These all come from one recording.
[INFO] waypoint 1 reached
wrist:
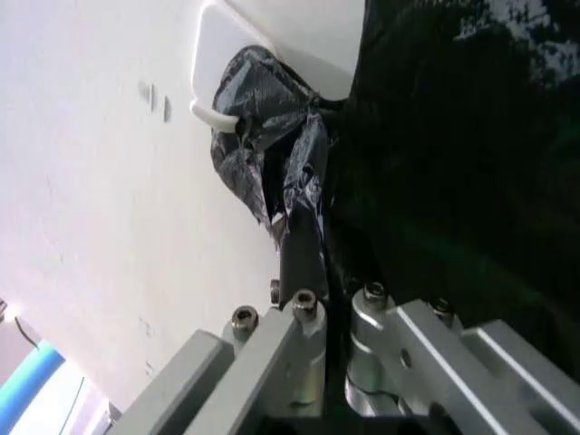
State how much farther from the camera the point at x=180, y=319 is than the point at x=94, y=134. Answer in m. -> about 0.086 m
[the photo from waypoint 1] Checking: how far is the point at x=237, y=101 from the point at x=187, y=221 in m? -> about 0.139 m
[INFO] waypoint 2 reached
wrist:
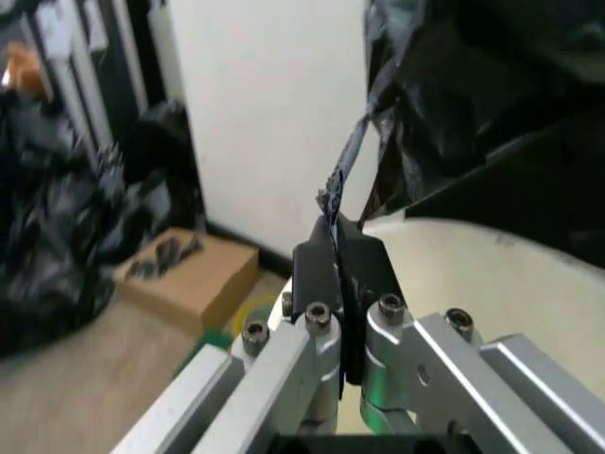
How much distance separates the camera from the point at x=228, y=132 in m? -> about 0.718 m
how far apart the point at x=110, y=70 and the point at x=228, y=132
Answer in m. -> about 0.650 m
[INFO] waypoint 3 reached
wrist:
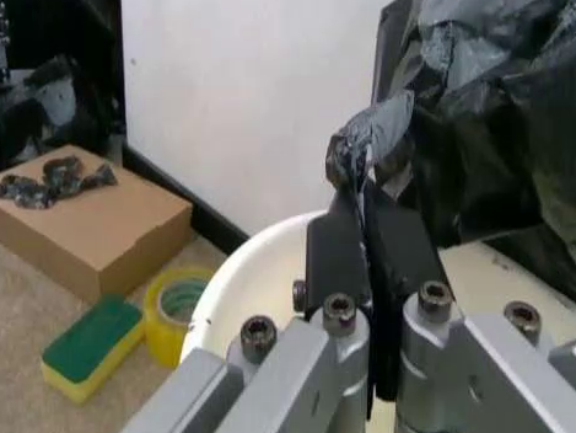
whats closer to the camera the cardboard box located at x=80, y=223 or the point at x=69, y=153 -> the cardboard box located at x=80, y=223
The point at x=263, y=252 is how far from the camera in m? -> about 0.258 m
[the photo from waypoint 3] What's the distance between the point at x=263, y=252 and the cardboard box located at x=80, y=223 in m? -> about 0.483 m
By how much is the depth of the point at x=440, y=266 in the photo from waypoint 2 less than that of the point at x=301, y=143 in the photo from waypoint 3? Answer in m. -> 0.256 m
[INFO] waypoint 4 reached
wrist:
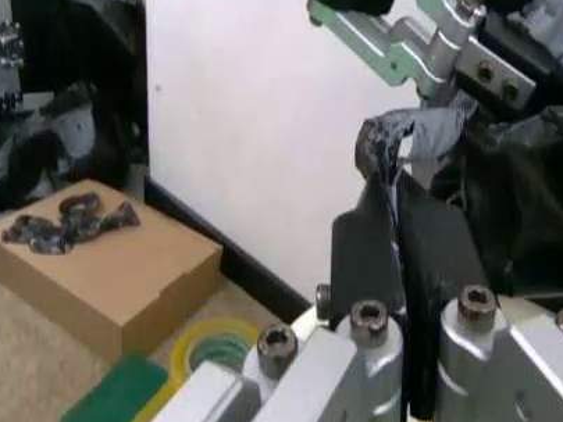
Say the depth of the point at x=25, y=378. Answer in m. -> about 0.593 m
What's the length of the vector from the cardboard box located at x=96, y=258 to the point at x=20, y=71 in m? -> about 0.637 m
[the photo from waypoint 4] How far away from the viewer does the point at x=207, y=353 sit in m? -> about 0.616 m
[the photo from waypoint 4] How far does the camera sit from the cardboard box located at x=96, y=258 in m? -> about 0.685 m
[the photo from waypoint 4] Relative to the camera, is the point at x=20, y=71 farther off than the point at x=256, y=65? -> yes
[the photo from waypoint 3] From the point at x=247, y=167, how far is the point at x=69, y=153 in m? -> about 0.380 m
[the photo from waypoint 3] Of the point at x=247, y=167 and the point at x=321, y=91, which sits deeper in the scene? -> the point at x=247, y=167
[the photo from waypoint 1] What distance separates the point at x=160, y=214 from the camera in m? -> about 0.268 m
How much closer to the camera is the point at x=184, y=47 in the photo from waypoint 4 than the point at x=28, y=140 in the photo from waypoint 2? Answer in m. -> 0.170 m
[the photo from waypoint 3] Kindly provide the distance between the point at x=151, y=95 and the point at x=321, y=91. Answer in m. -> about 0.397 m
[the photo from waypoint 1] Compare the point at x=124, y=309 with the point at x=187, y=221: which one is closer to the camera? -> the point at x=187, y=221
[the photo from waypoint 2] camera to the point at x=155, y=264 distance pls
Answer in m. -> about 0.731 m
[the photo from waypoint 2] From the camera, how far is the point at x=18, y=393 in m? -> about 0.554 m
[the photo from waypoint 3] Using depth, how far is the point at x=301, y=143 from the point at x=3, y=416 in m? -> about 0.419 m
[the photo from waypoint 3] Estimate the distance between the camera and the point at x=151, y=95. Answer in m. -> about 0.769 m
